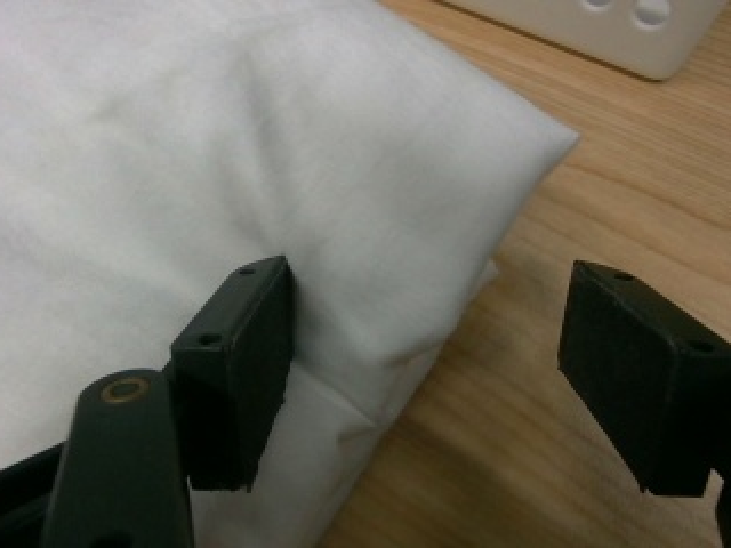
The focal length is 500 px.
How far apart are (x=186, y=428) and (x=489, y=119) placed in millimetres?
77

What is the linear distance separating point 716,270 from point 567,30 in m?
0.081

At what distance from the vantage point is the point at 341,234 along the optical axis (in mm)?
97

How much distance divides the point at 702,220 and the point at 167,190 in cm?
13.5

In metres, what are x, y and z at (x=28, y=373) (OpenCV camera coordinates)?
(-0.068, 0.020, 0.101)

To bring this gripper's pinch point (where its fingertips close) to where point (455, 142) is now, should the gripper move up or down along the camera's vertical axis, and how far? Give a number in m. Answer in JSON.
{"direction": "up", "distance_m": 0.034}

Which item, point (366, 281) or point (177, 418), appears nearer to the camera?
point (177, 418)

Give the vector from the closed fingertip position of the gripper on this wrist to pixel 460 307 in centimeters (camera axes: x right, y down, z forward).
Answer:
(0.6, -0.2, -1.9)

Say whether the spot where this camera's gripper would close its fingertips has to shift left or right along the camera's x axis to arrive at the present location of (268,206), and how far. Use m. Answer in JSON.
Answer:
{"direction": "left", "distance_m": 0.032}

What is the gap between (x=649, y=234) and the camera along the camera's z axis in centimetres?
12.6

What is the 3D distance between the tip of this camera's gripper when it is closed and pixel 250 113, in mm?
60

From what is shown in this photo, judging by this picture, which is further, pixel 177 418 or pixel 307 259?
pixel 307 259

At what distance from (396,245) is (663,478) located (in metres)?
0.057

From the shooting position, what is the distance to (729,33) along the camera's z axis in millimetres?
153

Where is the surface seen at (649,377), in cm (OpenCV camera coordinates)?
(4.1, 1.5, 7.0)

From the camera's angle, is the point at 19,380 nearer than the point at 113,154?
Yes

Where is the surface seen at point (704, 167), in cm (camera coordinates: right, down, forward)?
(9.3, -2.9, 13.3)

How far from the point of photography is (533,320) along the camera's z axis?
0.120 metres

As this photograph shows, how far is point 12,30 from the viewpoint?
0.160 meters

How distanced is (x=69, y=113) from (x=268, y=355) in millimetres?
106

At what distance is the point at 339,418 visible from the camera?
0.091 meters

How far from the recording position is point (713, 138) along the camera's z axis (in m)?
0.137

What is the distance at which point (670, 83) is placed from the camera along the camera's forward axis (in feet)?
0.479

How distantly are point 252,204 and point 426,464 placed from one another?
68 millimetres

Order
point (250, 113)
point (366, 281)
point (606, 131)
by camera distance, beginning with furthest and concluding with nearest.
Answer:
point (606, 131), point (250, 113), point (366, 281)

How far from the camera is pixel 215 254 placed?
0.108m

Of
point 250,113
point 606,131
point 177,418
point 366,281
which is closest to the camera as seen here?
point 177,418
